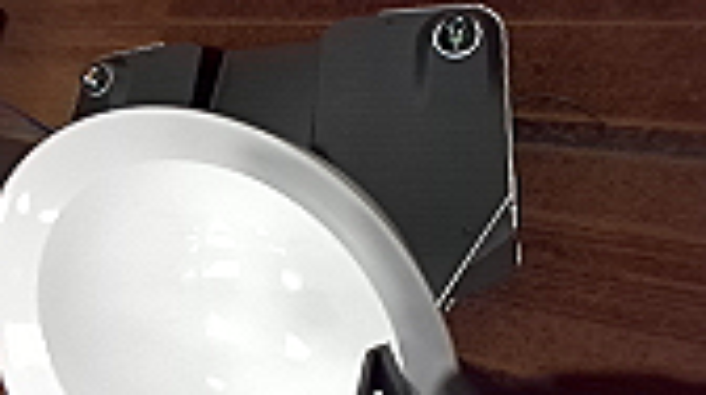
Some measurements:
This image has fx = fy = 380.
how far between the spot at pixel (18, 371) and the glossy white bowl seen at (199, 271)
4 in

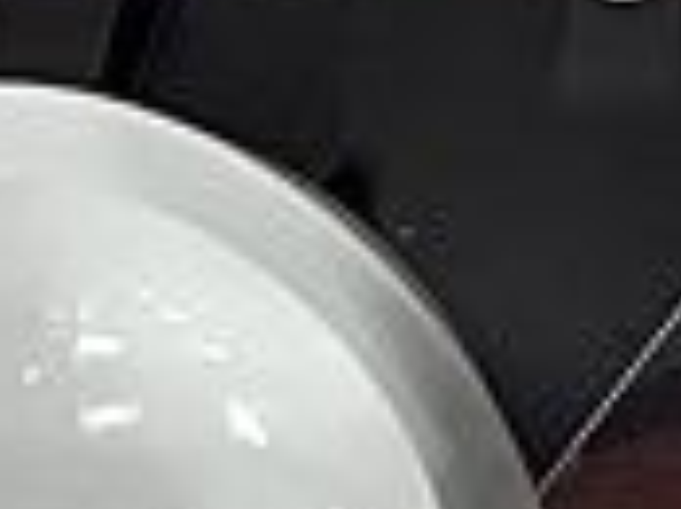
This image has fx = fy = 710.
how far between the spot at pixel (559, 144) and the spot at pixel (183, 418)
12 in

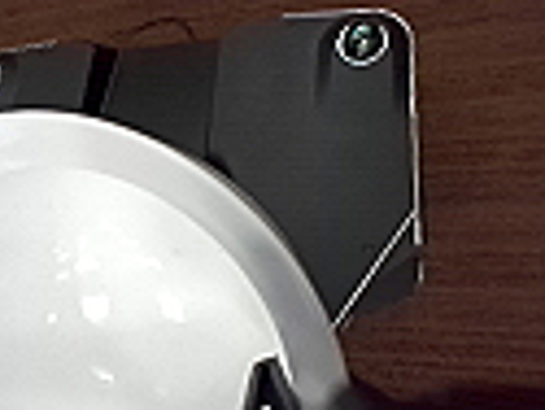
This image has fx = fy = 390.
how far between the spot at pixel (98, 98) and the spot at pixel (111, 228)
19 in

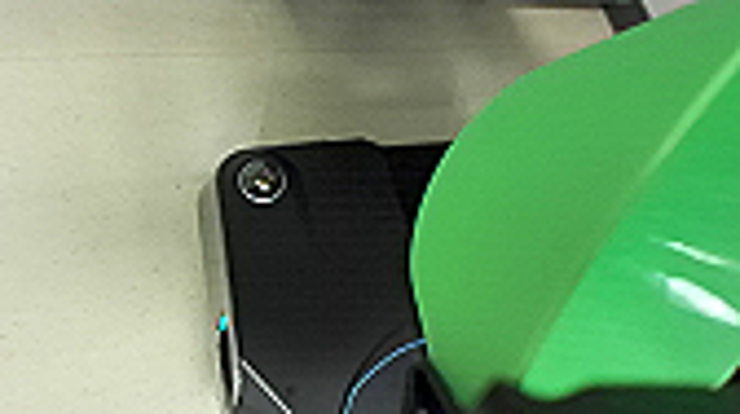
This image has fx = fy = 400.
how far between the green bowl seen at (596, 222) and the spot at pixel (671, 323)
5 in

